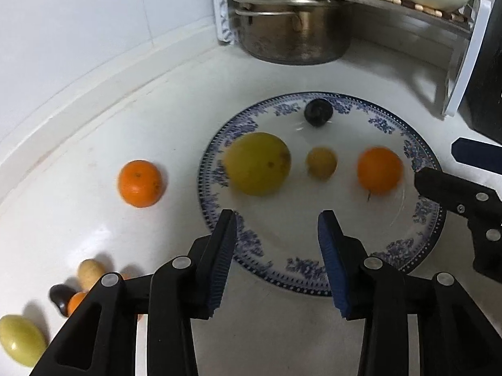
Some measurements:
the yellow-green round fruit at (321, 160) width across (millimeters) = 26
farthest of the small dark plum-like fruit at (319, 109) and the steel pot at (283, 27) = steel pot
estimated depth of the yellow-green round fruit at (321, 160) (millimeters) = 200
